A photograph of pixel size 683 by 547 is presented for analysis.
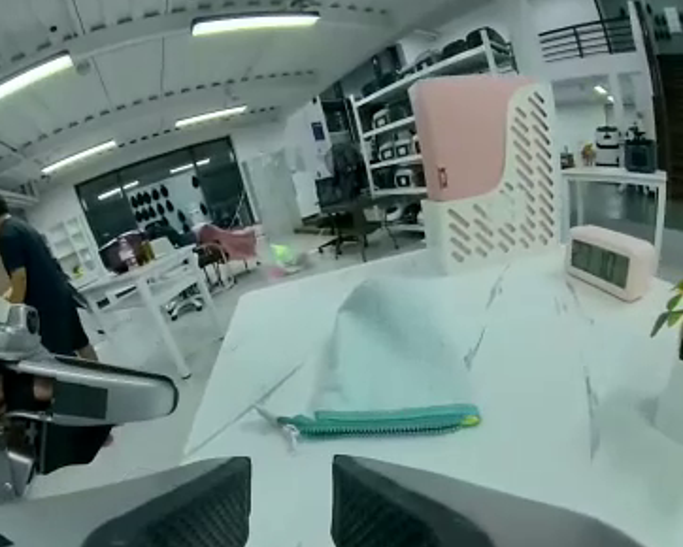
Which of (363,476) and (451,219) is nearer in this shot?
(363,476)

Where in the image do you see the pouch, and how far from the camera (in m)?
(404, 348), 0.275 m

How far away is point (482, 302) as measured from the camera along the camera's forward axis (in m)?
0.39

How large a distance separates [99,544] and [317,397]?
245mm

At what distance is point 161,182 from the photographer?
14.644 feet

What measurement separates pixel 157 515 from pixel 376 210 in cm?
393.2

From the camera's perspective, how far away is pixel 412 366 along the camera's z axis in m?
0.26

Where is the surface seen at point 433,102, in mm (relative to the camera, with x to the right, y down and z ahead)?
(146, -265, 418)

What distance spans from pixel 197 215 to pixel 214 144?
1387 millimetres

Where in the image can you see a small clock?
(614, 261)

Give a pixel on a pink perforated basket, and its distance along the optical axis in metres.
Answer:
[487, 170], 0.454 metres

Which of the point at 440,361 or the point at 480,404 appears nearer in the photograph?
the point at 480,404

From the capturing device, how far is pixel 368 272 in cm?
59.1

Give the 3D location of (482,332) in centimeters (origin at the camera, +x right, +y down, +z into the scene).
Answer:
(16.9, 6.7, 32.4)

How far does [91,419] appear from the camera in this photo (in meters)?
0.11

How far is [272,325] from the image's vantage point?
0.44 metres

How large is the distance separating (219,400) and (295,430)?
0.11 meters

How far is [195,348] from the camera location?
206.0 cm

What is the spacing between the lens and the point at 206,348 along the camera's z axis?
2021 millimetres

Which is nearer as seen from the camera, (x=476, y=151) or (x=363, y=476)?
(x=363, y=476)
